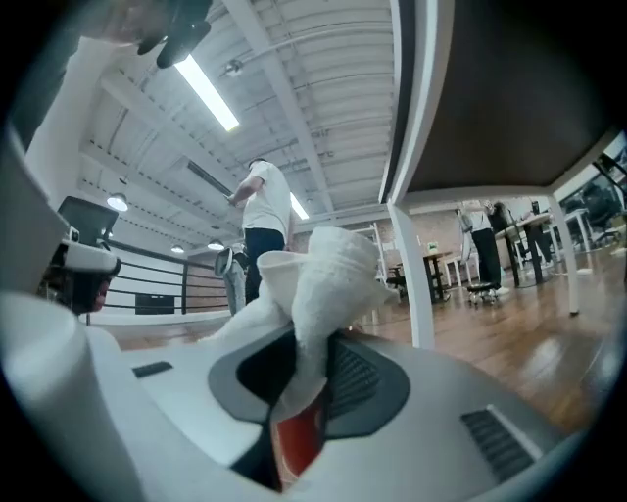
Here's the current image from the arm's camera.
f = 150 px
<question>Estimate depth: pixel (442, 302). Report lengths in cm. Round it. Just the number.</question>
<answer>181</answer>
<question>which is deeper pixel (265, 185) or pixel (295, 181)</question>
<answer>pixel (295, 181)</answer>
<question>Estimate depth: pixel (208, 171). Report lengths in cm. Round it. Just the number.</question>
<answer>235</answer>
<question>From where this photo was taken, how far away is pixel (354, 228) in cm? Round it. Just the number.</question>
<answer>467</answer>
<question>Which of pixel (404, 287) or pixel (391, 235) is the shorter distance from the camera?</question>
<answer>pixel (404, 287)</answer>
